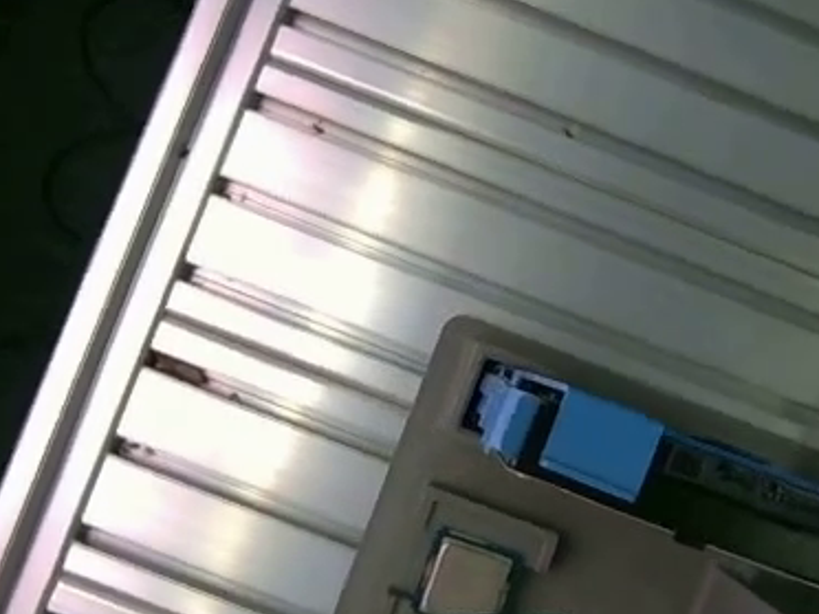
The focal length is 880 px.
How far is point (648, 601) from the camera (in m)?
0.368
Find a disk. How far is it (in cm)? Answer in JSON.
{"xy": [602, 439], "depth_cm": 21.7}
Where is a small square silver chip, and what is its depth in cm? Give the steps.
Location: (467, 582)
Edge pixels: (428, 572), (507, 591)
Size in pixels = sqrt((507 - 428)^2 + (591 - 572)^2) = 81 px
Physical size ≈ 3.3 cm
Depth = focal length * physical size / size in pixels = 880 * 3.3 / 81 = 35.9 cm
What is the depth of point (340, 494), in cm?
37.3
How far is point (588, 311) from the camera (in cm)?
37.8
